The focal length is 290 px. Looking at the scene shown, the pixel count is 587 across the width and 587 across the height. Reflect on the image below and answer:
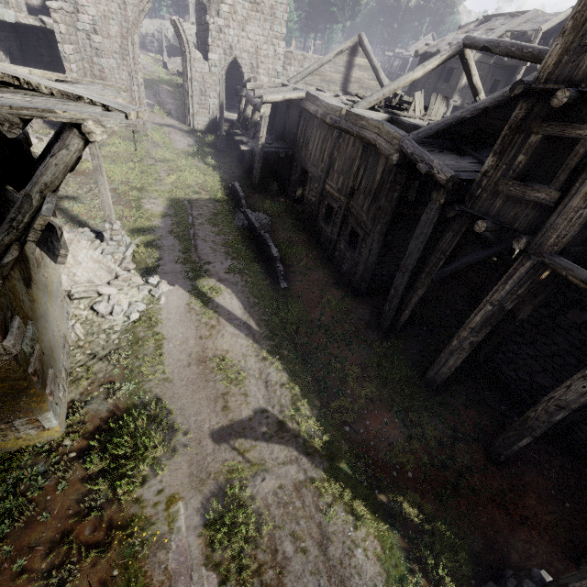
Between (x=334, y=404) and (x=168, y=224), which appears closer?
(x=334, y=404)

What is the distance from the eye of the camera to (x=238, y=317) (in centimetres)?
1007

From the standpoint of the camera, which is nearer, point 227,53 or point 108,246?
point 108,246

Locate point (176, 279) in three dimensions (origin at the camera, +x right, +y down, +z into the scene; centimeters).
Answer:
(-438, -53, 1100)

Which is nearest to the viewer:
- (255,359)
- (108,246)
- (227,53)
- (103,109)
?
(103,109)

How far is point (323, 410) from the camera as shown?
8.14 metres

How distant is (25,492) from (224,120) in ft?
82.0

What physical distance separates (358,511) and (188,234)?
39.5 feet

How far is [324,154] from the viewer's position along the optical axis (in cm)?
1434

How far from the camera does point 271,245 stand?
1258cm

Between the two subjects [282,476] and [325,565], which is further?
[282,476]

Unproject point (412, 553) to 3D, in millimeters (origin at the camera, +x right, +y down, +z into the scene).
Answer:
(2450, 5364, 6055)

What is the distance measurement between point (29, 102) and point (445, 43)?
97.7 feet

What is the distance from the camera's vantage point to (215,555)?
5465mm

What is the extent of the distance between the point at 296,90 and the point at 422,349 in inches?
579

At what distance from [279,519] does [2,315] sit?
20.9ft

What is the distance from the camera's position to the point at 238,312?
33.7 ft

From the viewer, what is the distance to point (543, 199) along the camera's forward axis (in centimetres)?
646

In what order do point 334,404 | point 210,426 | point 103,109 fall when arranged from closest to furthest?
point 103,109 → point 210,426 → point 334,404

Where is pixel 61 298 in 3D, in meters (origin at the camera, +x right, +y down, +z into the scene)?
(-6.58, 0.14, 8.34)

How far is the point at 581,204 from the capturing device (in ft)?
18.9

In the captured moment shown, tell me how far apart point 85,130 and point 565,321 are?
11354 mm

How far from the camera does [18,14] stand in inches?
574
